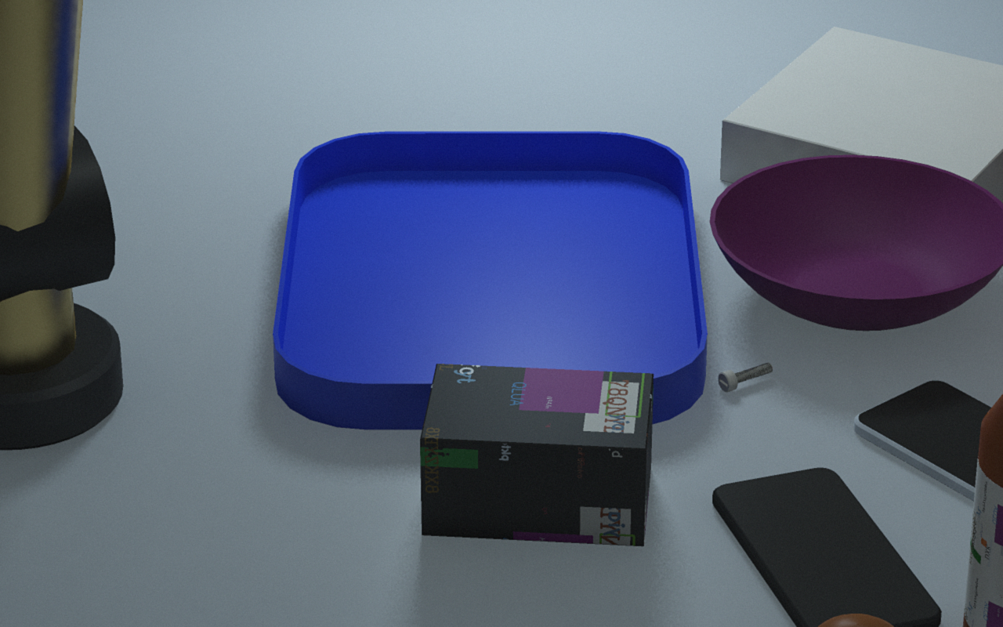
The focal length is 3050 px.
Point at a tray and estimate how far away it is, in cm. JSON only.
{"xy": [484, 268], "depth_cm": 179.4}
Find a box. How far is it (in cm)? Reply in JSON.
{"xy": [537, 454], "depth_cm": 152.5}
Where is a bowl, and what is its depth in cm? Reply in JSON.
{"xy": [860, 239], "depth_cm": 181.3}
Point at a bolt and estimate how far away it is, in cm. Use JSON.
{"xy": [733, 378], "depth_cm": 167.3}
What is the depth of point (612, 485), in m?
1.53
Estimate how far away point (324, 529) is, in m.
1.56
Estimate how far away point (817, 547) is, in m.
1.53
